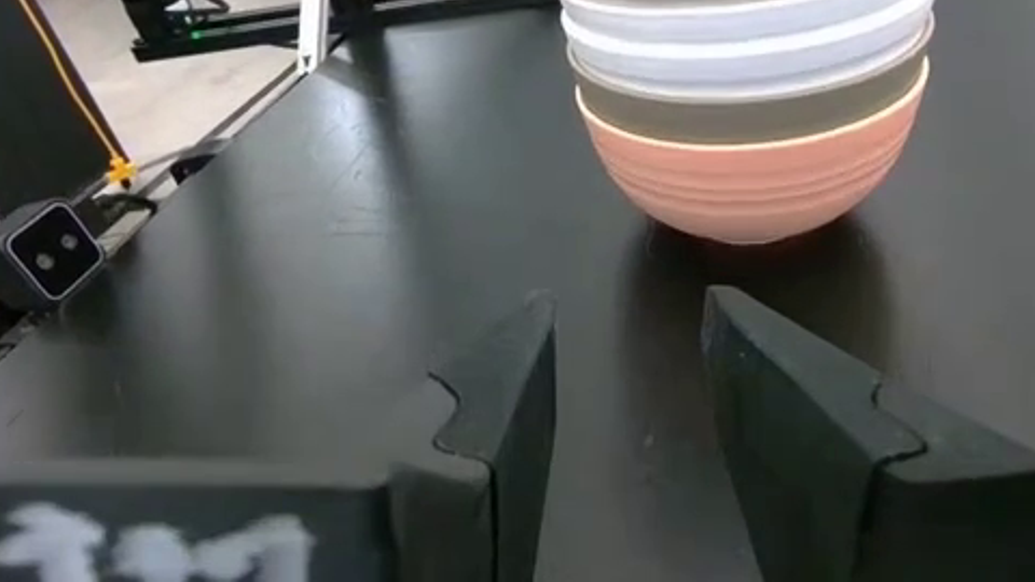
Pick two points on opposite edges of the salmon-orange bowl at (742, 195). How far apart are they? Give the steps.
Actual span ~ 11.4 cm
Opposite edges: (609, 170), (902, 148)
Apparent span = sqrt((902 - 609)**2 + (170 - 148)**2) = 294 px
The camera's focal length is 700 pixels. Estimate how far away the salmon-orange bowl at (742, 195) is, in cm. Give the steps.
Distance = focal length * actual span / apparent span = 700 * 11.4 / 294 = 27.1 cm
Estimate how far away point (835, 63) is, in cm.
23.2
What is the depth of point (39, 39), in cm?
228.3
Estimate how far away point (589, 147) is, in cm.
43.1
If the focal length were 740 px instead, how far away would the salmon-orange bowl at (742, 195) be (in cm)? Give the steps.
Distance = focal length * actual span / apparent span = 740 * 11.4 / 294 = 28.7 cm
